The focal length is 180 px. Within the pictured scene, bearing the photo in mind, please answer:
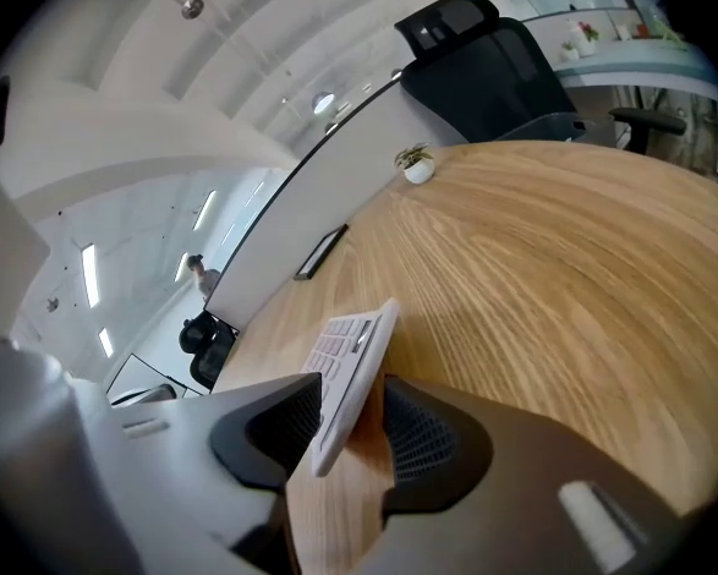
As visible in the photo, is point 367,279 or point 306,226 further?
point 306,226

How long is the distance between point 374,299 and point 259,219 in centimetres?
62.6

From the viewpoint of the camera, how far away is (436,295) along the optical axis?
0.161m

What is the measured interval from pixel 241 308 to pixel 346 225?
2.345 ft

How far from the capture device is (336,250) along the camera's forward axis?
1.608 ft

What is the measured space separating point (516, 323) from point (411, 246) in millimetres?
167

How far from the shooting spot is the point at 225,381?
1.840 feet

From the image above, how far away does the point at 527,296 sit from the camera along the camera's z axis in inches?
3.91

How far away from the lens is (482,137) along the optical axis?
1.348 feet

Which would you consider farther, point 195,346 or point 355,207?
point 195,346

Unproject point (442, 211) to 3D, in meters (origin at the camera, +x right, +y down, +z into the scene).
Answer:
(0.117, -0.108, 0.240)

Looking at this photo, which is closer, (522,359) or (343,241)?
(522,359)

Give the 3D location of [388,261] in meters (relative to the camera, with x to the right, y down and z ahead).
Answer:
(0.042, -0.038, 0.261)

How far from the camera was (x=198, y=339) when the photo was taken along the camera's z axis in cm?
82.2

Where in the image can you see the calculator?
(354, 348)

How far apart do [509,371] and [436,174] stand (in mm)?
391

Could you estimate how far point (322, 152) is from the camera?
0.525 metres

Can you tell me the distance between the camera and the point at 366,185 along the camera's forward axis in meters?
0.594
